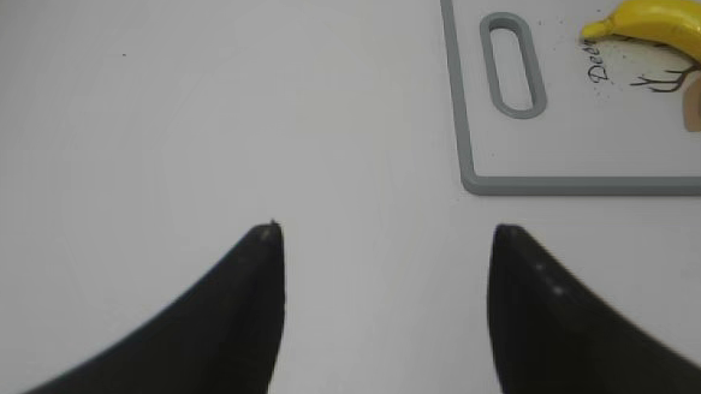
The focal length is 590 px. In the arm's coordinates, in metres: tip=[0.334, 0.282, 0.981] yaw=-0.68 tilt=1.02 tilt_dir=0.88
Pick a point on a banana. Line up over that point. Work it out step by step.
Banana: at (681, 23)
Where the gripper would land: below the picture
Offset right in the picture: about 0.225 m
Offset up in the picture: about 0.280 m
Picture right, in the arm's axes = (cos(yaw), sin(yaw)) = (cos(-0.68), sin(-0.68)) = (0.778, -0.629)
Picture up, in the arm's axes = (-sin(yaw), cos(yaw)) = (0.629, 0.778)
Move = offset right * picture right + offset up * picture up = 0.225 * (0.778, -0.629) + 0.280 * (0.629, 0.778) = (0.351, 0.076) m
Target = tip + move = (0.334, 0.282) + (0.351, 0.076) = (0.685, 0.358) m
Length of the move = sqrt(0.351^2 + 0.076^2) = 0.359 m
Lined up already (within 0.02 m)? 0.359 >= 0.02, so no
